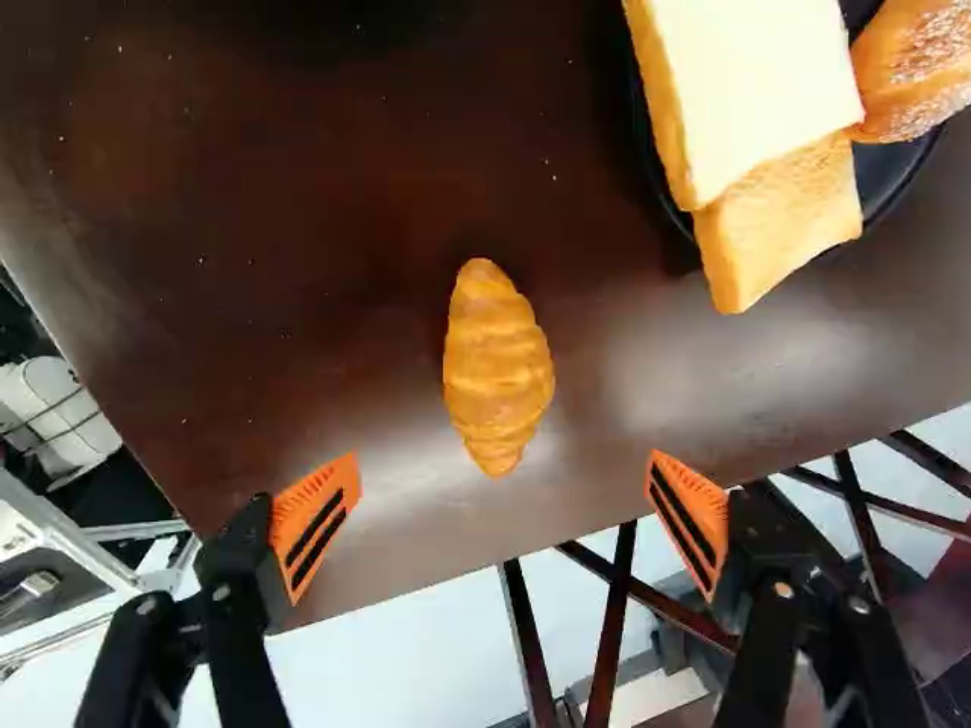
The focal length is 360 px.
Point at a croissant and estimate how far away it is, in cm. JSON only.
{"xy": [498, 367], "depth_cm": 19.3}
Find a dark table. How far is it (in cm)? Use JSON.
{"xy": [228, 288], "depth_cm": 17.9}
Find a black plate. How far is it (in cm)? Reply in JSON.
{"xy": [905, 164], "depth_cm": 23.2}
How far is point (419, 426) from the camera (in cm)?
24.2
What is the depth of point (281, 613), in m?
0.118
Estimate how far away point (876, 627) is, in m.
0.091
